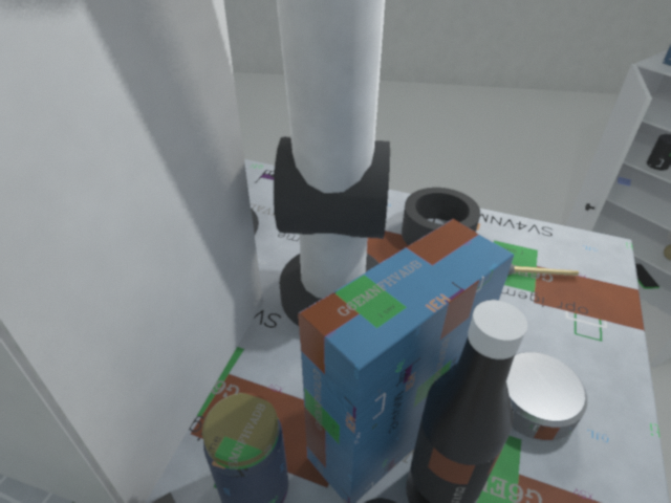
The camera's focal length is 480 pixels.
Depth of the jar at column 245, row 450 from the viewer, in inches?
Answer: 13.3 inches
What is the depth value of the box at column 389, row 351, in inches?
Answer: 11.8 inches
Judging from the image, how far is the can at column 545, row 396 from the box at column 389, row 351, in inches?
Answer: 9.6 inches
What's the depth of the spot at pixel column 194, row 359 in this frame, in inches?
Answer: 17.8 inches
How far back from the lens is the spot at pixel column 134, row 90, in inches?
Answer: 11.8 inches
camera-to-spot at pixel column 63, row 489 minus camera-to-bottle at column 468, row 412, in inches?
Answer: 3.8 inches
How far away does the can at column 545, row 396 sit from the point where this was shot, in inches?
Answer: 18.1 inches
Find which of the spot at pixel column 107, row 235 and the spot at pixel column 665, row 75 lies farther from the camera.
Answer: the spot at pixel column 665, row 75
